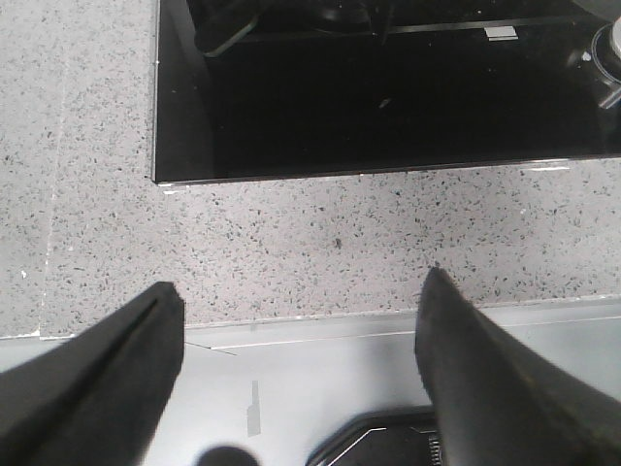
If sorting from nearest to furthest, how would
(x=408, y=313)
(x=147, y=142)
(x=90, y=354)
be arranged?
(x=90, y=354) < (x=408, y=313) < (x=147, y=142)

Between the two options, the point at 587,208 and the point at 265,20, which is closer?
the point at 587,208

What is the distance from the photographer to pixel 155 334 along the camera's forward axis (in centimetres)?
9.7

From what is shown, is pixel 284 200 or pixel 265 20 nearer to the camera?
pixel 284 200

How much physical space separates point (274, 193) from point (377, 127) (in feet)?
0.26

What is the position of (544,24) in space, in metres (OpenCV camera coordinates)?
(0.159, -0.127, 0.328)

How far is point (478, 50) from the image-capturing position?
1.054 feet

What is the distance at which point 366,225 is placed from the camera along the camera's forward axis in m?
0.28

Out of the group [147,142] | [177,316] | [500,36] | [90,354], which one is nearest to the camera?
[90,354]

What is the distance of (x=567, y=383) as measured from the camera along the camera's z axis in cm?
7.3

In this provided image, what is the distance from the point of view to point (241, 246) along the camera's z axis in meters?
0.28

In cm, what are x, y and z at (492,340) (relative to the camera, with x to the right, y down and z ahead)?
(3.2, 2.3, 8.5)

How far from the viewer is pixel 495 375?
3.23 inches

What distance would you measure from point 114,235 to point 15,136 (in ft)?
0.32

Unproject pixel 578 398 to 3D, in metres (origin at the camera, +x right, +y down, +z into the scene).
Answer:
(0.039, 0.027, 0.070)

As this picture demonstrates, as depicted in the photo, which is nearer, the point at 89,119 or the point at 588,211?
the point at 588,211

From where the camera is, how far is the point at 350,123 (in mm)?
304

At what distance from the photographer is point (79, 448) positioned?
2.81 inches

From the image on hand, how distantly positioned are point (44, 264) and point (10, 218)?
0.04m

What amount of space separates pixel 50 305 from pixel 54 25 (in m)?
0.19

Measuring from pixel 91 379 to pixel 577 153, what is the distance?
305 millimetres

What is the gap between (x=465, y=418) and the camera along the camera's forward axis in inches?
3.57

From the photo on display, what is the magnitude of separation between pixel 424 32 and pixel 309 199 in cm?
14.4
